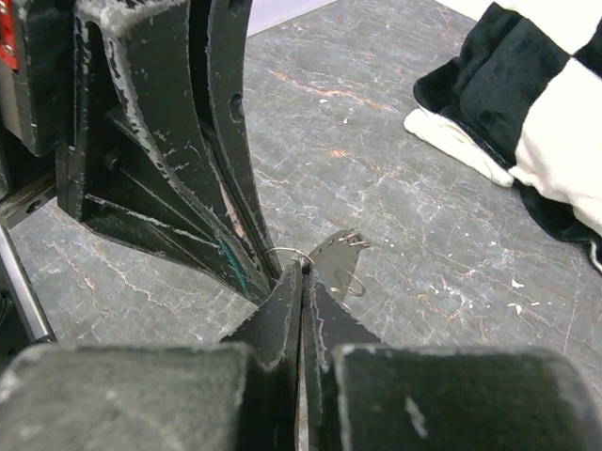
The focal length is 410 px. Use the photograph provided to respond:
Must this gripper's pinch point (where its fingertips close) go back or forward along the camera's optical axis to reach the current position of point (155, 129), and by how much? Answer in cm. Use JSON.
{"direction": "back", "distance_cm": 5.0}

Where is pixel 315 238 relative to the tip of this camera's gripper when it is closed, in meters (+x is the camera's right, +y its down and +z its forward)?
(0.014, -0.005, 0.252)

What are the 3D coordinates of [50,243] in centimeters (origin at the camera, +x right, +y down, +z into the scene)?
(-24.7, 1.8, 40.2)

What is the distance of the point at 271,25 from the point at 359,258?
432 mm

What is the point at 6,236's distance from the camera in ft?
1.332

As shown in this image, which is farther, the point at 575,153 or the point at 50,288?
the point at 50,288

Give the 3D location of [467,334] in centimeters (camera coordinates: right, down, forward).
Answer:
(14.2, 9.3, 34.3)

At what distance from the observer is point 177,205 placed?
14.2cm

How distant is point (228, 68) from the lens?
11.6 centimetres

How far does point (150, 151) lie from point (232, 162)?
0.033 metres

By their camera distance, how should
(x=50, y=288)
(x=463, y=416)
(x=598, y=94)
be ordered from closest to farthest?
(x=463, y=416) → (x=598, y=94) → (x=50, y=288)

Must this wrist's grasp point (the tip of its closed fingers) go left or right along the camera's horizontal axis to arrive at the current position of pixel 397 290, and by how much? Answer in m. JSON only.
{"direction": "right", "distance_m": 0.087}

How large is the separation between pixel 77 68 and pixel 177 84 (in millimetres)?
21

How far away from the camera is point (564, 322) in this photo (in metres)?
0.347

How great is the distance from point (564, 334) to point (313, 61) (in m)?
0.452

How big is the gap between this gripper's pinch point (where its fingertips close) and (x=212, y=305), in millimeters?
233

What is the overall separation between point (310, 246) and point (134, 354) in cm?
36.4

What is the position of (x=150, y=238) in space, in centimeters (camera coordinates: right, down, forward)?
(-5.7, 0.5, 15.4)

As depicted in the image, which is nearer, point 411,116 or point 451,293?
point 451,293

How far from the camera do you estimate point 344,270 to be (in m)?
0.379

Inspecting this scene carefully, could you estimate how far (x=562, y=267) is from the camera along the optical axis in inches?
14.90

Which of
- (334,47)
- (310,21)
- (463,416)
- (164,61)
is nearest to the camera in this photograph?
(463,416)

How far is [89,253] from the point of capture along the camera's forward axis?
0.395 meters

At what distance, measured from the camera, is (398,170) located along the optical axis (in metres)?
0.453

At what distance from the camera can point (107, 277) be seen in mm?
379

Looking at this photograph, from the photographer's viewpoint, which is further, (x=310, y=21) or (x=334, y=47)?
(x=310, y=21)

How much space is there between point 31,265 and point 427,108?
0.446 metres
